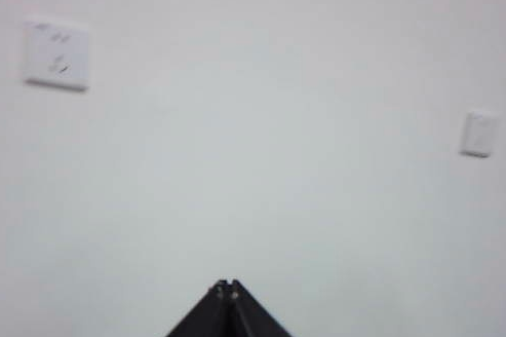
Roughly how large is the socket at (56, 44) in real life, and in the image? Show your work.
Real size ≈ 10.0 cm
Opposite edges: (53, 87), (58, 19)
Size in pixels = √((58 - 53)² + (87 - 19)²) = 68 px
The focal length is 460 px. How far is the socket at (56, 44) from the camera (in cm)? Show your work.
Distance from the camera = focal length · real size / size in pixels = 460 · 10.0 / 68 = 67.6 cm
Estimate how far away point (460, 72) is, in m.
0.986
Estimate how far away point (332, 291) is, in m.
0.968
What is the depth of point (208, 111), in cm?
81.2
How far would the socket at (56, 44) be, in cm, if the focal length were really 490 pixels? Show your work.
Distance from the camera = focal length · real size / size in pixels = 490 · 10.0 / 68 = 72.1 cm
